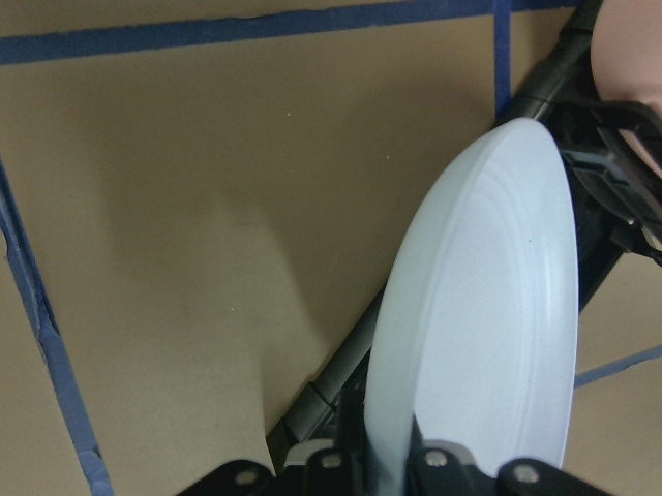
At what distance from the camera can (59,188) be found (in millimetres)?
193

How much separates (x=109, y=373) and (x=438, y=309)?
0.150 m

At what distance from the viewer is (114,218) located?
20.3 cm

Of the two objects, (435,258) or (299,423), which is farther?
(299,423)

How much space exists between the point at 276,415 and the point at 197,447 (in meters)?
0.042

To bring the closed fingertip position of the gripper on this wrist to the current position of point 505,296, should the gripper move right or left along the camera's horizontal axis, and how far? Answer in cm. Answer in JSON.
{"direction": "right", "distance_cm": 6.3}

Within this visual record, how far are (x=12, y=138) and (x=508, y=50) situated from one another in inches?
8.96

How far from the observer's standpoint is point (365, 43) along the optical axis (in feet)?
0.717

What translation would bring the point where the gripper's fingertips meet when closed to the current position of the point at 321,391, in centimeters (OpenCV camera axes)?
(-1.9, 1.6, 8.9)

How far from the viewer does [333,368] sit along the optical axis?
251mm

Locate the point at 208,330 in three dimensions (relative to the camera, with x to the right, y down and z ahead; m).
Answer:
(-0.060, 0.038, 0.229)

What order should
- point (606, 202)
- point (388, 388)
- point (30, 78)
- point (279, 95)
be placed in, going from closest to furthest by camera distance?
point (388, 388) → point (30, 78) → point (279, 95) → point (606, 202)

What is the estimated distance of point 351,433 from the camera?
129 millimetres

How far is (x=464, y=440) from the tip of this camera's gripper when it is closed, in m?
0.064

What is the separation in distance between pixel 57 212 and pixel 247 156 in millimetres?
81

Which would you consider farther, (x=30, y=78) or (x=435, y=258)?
(x=30, y=78)

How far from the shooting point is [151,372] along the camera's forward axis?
0.737 ft

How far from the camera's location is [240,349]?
0.236 metres

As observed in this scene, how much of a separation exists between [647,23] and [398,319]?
6.19 inches

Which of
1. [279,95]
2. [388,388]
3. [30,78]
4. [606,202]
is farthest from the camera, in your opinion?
[606,202]

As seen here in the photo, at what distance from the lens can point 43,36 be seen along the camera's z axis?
179 mm

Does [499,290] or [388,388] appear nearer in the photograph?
[388,388]

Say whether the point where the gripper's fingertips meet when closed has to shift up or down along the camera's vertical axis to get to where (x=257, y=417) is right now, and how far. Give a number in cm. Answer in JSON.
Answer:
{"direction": "down", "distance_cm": 3.0}

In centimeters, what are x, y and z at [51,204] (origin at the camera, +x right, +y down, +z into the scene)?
(-11.4, -1.9, 19.3)

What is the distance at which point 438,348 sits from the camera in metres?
0.185

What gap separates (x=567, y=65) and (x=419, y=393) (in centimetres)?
17.3

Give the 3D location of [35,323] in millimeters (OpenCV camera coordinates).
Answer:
(-126, 31, 203)
